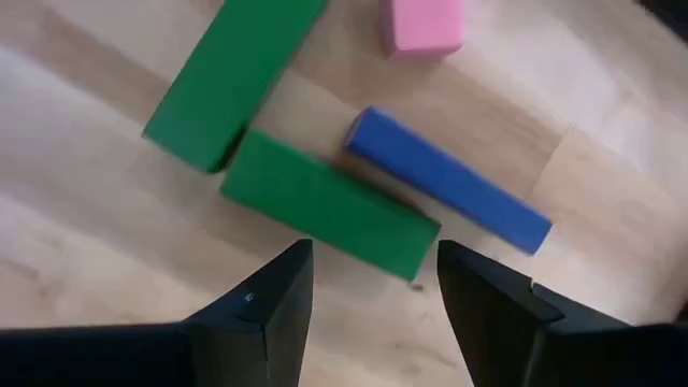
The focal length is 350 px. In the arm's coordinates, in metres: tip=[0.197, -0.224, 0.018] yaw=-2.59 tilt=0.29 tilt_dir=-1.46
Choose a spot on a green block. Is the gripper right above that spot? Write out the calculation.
Green block: pixel (327, 204)
Spot straight below the gripper: (373, 238)
Offset right in the image ~ -0.017 m
Offset up in the image ~ 0.013 m
Image right, in the arm's axes = (cos(yaw), sin(yaw)) = (cos(-2.59), sin(-2.59)) = (-0.852, -0.524)
Image up, in the arm's axes = (-sin(yaw), cos(yaw)) = (0.524, -0.852)
Move = offset right * image right + offset up * image up = -0.017 * (-0.852, -0.524) + 0.013 * (0.524, -0.852) = (0.021, -0.002) m
Target = tip + move = (0.197, -0.224) + (0.021, -0.002) = (0.218, -0.226) m
Distance to move = sqrt(0.021**2 + (-0.002)**2) = 0.021 m
Lined up (within 0.02 m)? 0.021 >= 0.02, so no
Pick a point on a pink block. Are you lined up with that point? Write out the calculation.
Pink block: pixel (423, 25)
Spot straight below the gripper: (373, 238)
Offset right in the image ~ 0.017 m
Offset up in the image ~ 0.078 m
Image right, in the arm's axes = (cos(yaw), sin(yaw)) = (cos(-2.59), sin(-2.59)) = (-0.852, -0.524)
Image up, in the arm's axes = (-sin(yaw), cos(yaw)) = (0.524, -0.852)
Move = offset right * image right + offset up * image up = 0.017 * (-0.852, -0.524) + 0.078 * (0.524, -0.852) = (0.026, -0.075) m
Target = tip + move = (0.197, -0.224) + (0.026, -0.075) = (0.223, -0.299) m
Distance to move = sqrt(0.026**2 + (-0.075)**2) = 0.079 m
Lined up (within 0.02 m)? 0.079 >= 0.02, so no
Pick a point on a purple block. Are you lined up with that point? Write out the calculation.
Purple block: pixel (446, 194)
Spot straight below the gripper: (373, 238)
Offset right in the image ~ 0.026 m
Offset up in the image ~ 0.017 m
Image right, in the arm's axes = (cos(yaw), sin(yaw)) = (cos(-2.59), sin(-2.59)) = (-0.852, -0.524)
Image up, in the arm's axes = (-sin(yaw), cos(yaw)) = (0.524, -0.852)
Move = offset right * image right + offset up * image up = 0.026 * (-0.852, -0.524) + 0.017 * (0.524, -0.852) = (-0.013, -0.028) m
Target = tip + move = (0.197, -0.224) + (-0.013, -0.028) = (0.184, -0.252) m
Distance to move = sqrt((-0.013)**2 + (-0.028)**2) = 0.031 m
Lined up (within 0.02 m)? 0.031 >= 0.02, so no
